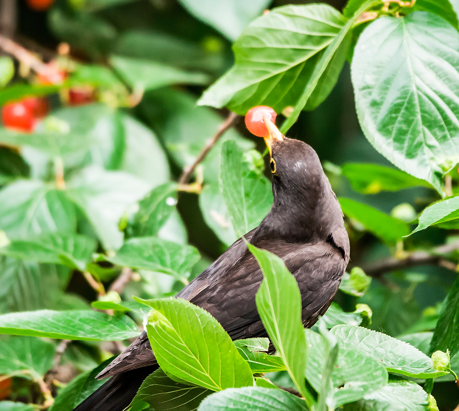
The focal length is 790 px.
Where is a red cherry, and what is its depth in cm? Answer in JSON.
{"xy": [259, 120], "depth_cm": 42.7}
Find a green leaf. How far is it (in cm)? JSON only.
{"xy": [282, 315], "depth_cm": 31.8}
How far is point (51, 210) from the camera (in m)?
0.594
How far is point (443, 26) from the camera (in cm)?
41.4
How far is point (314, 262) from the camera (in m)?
0.418
